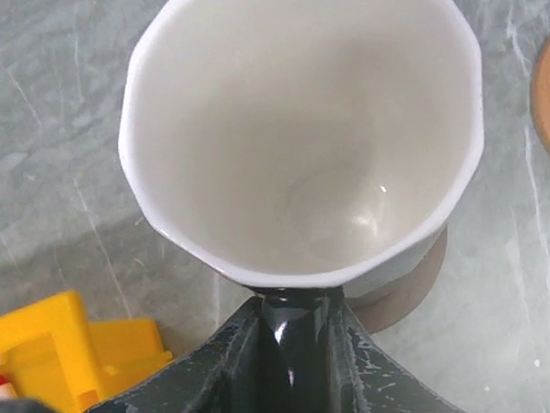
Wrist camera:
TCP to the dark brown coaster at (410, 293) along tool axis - 4.7 cm
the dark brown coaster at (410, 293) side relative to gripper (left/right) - Right
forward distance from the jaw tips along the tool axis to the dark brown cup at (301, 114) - 5.8 cm
